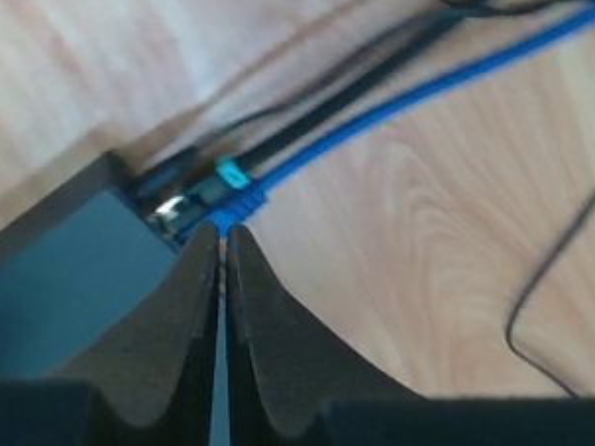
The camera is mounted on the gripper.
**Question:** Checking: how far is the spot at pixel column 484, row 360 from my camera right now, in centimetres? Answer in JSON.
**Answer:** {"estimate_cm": 35.7}

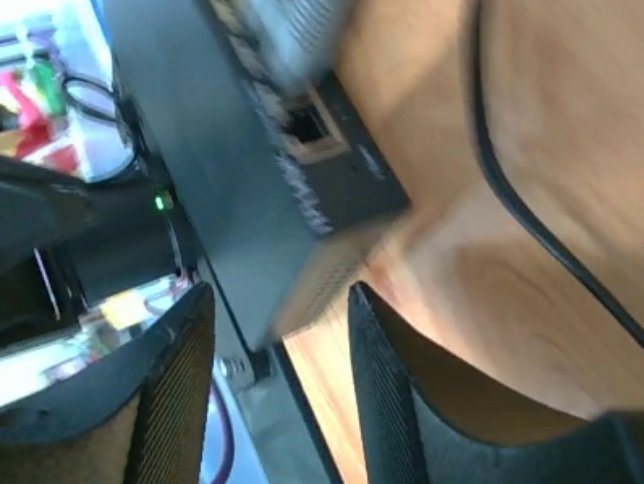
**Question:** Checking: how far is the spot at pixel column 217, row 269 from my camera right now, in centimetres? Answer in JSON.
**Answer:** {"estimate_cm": 22.4}

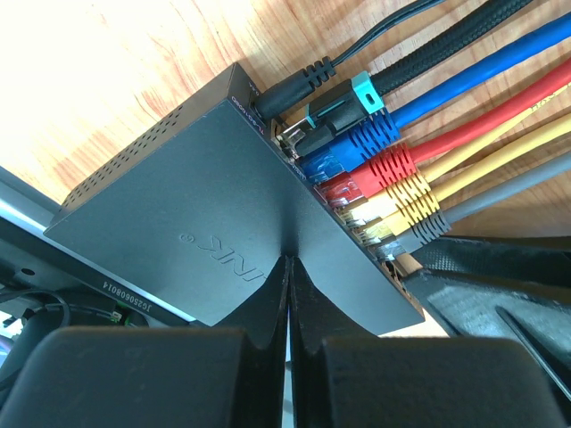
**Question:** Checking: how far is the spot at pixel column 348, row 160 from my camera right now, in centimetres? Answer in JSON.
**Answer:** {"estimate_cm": 11.5}

